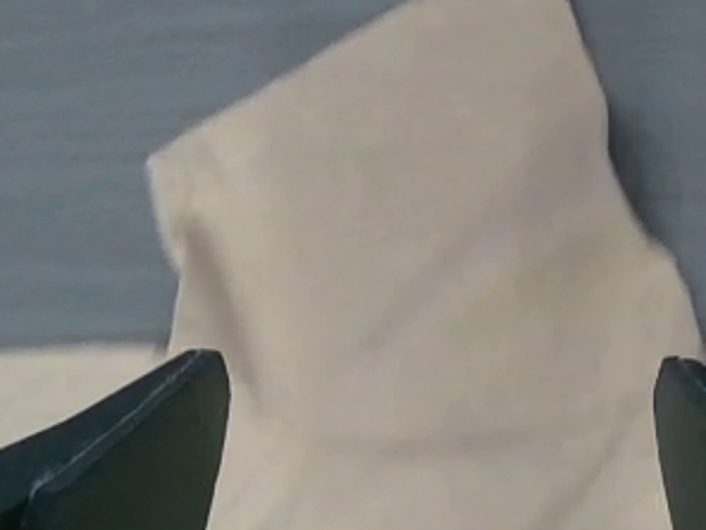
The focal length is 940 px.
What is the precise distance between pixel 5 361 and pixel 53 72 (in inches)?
5.11

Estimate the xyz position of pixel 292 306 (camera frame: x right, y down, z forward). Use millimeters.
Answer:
(-23, 16, 371)

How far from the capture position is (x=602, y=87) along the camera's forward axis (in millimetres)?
321

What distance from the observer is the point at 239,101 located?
0.38 m

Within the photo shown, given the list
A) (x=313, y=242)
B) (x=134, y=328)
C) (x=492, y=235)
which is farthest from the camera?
(x=134, y=328)

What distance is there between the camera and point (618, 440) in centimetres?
31.8

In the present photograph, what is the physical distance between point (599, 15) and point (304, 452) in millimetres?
198

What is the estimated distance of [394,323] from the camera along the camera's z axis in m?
0.35

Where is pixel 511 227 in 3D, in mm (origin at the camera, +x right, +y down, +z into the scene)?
(57, -13, 333)

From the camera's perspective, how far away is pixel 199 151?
15.27 inches

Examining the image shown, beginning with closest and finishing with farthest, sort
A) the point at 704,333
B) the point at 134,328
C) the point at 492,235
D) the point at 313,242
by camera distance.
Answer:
the point at 704,333, the point at 492,235, the point at 313,242, the point at 134,328

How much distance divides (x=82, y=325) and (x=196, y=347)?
0.06 metres

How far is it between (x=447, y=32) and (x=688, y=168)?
102 mm

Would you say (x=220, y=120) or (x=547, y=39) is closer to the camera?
(x=547, y=39)

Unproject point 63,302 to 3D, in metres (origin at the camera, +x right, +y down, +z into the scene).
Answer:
(-0.125, 0.016, 0.420)

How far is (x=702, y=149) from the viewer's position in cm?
30.7

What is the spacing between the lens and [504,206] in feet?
1.09

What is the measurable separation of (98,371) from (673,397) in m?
0.32

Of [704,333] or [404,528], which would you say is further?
[404,528]

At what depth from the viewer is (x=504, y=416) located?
33.5cm

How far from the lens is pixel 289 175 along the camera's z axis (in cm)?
36.9

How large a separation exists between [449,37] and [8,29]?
0.693ft

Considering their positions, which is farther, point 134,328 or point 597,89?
point 134,328
